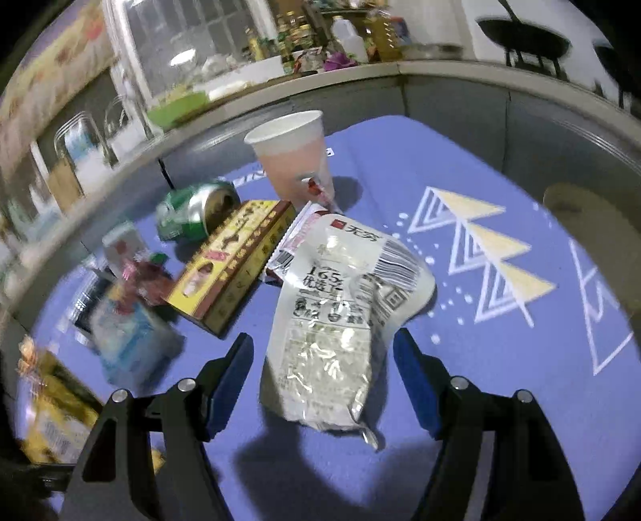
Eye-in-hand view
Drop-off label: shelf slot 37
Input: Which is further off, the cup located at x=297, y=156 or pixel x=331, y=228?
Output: The cup located at x=297, y=156
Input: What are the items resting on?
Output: a blue-purple patterned tablecloth
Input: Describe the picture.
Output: A gripper reaches over a cloth-covered table holding a silver-white food bag, a yellow and red box, a green can, a plastic cup and other packets, with a cluttered counter behind.
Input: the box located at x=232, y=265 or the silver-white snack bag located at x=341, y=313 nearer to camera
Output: The silver-white snack bag
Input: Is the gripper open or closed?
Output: open
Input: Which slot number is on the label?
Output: slot 37
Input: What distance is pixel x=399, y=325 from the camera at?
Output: 12.4 cm
